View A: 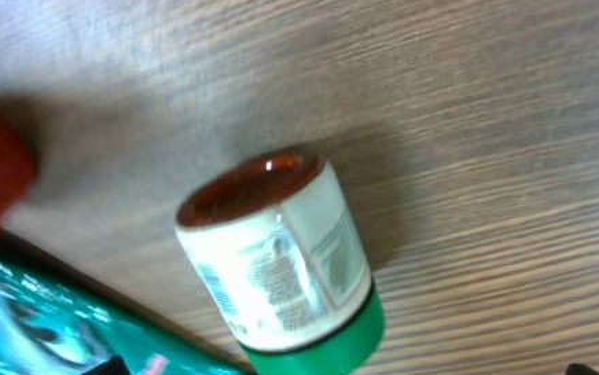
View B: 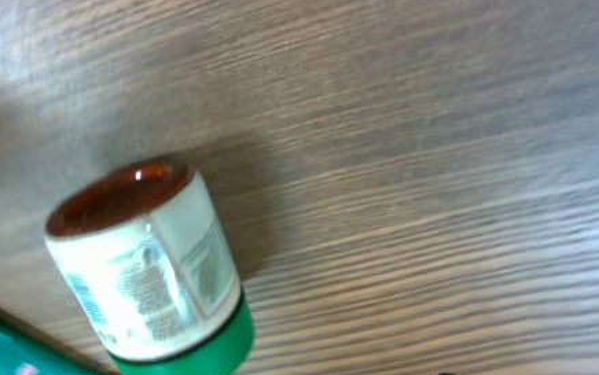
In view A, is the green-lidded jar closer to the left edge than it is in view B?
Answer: no
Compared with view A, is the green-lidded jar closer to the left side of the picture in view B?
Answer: yes
